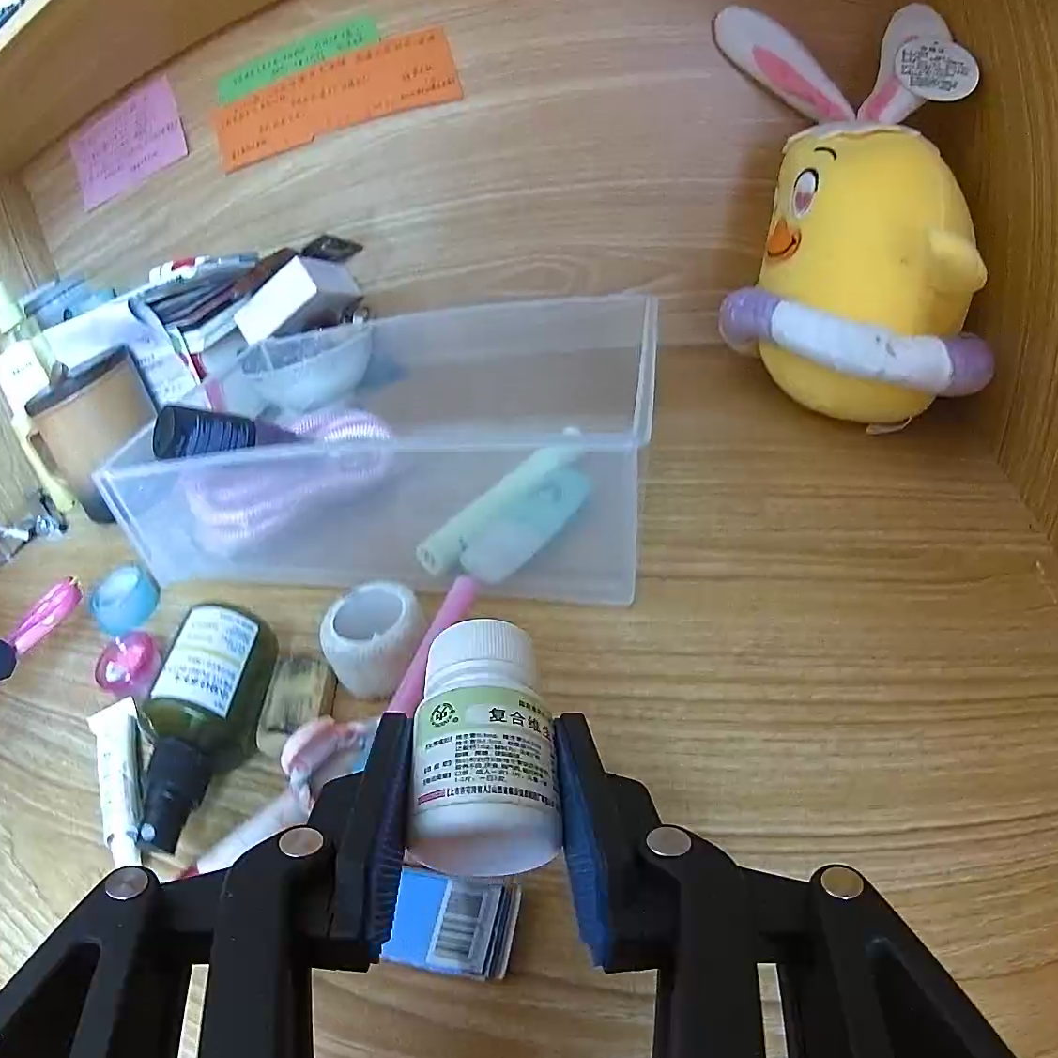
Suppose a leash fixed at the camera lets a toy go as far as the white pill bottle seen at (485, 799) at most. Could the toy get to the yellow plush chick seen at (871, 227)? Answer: no
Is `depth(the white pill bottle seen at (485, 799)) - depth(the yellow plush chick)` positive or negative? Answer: negative
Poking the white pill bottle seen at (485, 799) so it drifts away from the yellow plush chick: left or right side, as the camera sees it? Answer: right
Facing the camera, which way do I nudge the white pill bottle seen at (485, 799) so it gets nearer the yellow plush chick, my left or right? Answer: left
